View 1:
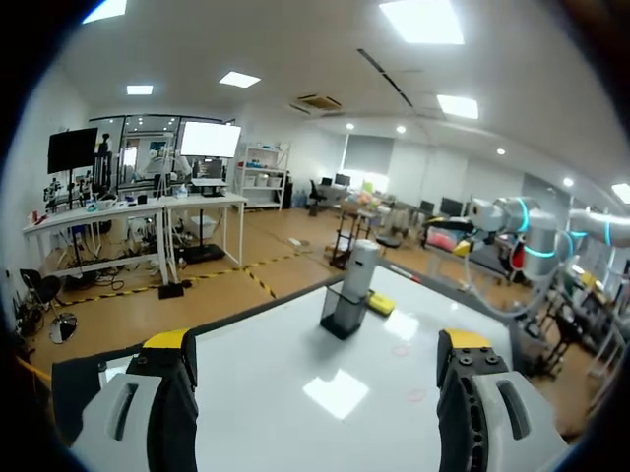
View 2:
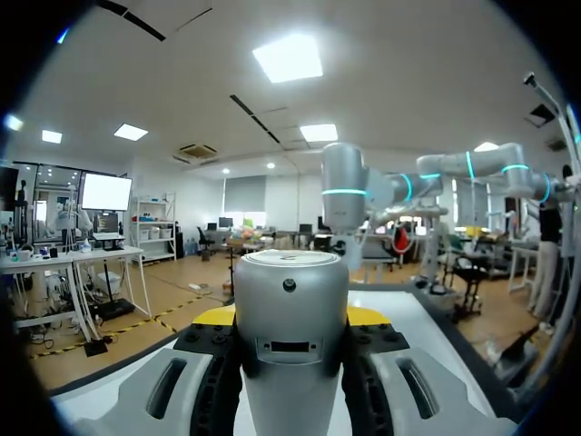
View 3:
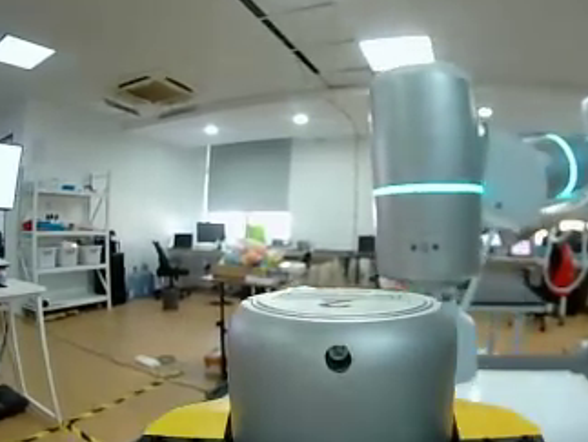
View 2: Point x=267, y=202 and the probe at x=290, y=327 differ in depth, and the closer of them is the probe at x=290, y=327.
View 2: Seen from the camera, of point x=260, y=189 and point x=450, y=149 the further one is point x=260, y=189.
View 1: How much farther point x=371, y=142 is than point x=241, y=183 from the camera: 0.98 m.
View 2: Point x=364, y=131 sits 2.96 m from the camera.
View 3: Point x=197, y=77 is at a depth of 3.82 m.
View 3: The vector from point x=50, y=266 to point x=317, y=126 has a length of 3.91 m.
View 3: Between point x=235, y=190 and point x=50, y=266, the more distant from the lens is point x=235, y=190.
